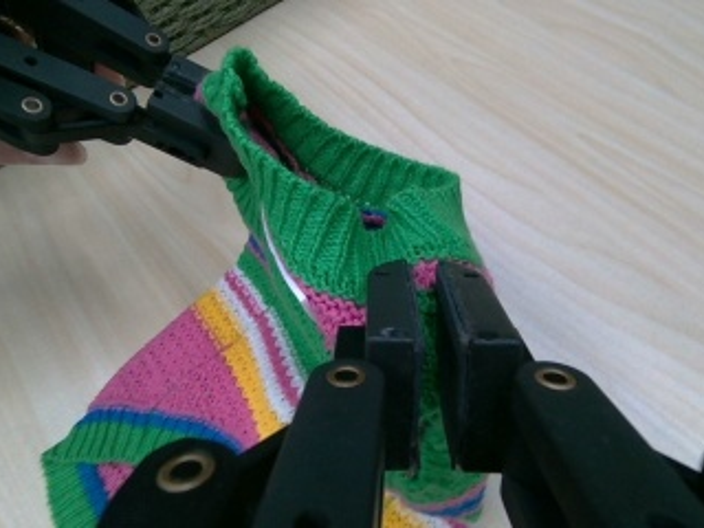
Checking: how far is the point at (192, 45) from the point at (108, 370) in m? roughly 0.236 m
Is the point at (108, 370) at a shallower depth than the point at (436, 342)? no
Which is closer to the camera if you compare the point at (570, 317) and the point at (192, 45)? the point at (570, 317)
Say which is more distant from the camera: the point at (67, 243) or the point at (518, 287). the point at (67, 243)
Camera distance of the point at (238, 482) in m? roughly 0.055 m
